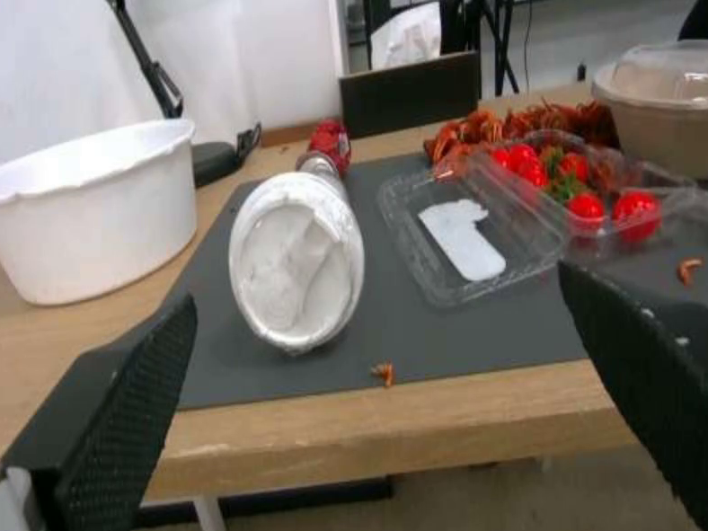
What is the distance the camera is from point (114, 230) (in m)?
0.420

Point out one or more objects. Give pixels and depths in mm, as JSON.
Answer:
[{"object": "bottle", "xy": [296, 261], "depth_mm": 273}]

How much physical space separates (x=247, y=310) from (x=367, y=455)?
0.332 feet

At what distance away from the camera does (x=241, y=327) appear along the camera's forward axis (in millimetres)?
350

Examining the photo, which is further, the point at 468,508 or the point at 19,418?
the point at 468,508

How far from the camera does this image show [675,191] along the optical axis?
342mm

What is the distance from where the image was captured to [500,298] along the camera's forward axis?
327 mm

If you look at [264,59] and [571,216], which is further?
[264,59]

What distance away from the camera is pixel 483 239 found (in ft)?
1.227

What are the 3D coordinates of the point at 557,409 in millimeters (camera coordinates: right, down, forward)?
(108, 58, 236)

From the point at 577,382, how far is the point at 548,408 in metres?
0.025

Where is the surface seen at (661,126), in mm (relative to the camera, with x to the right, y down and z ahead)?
(264, -90, 379)

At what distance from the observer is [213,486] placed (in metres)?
0.263

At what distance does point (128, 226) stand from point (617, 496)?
3.892 ft

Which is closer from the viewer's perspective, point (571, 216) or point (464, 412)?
point (464, 412)

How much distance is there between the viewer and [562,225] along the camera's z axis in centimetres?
34.3

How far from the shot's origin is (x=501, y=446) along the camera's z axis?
0.241 meters

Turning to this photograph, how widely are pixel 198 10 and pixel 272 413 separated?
68.2 centimetres
